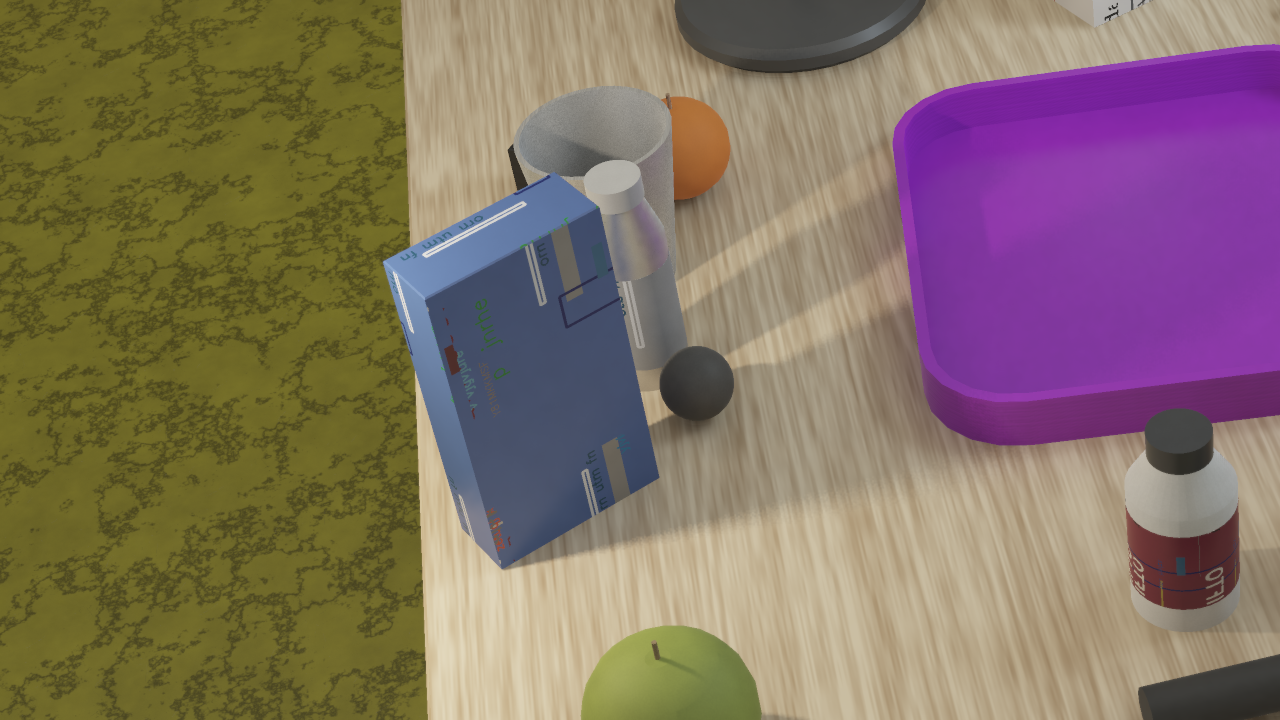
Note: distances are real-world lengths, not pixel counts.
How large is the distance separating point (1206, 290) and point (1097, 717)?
30.4 cm

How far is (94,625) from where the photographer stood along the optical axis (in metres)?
2.359

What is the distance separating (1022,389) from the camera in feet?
4.269

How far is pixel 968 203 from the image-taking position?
1.430 meters

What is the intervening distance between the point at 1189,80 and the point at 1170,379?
284 mm

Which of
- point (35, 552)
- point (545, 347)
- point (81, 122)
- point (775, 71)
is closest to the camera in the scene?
point (545, 347)

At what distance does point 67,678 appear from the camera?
2310 millimetres

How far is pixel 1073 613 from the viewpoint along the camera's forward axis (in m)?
1.179

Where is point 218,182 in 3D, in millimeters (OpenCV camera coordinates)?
(-491, -207, 2901)

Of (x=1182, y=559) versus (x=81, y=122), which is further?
(x=81, y=122)

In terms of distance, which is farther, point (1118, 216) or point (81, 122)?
point (81, 122)

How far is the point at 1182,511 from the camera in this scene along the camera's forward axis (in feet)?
3.649

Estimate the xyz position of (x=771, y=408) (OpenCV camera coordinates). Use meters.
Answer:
(0.070, 0.026, 1.328)

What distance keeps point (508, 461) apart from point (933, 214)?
0.332 m

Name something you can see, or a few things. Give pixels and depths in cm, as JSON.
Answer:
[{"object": "ball", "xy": [696, 383], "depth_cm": 130.3}, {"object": "box", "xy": [525, 367], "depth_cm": 121.0}]

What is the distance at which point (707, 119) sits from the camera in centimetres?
145.6

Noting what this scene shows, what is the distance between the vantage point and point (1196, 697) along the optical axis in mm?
1097

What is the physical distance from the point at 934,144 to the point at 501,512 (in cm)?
39.5
